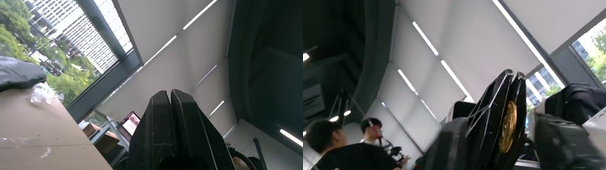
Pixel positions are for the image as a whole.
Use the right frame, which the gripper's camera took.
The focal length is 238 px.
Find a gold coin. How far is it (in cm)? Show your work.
Pixel: (508, 126)
Edges: (503, 153), (514, 102)
Span in pixels = sqrt((514 - 503)**2 + (153 - 102)**2) = 52 px
Real span ~ 2.5 cm
Depth = focal length * real span / span in pixels = 238 * 2.5 / 52 = 11.4 cm
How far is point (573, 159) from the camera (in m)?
0.067
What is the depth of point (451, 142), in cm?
7.4
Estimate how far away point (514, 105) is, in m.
0.106
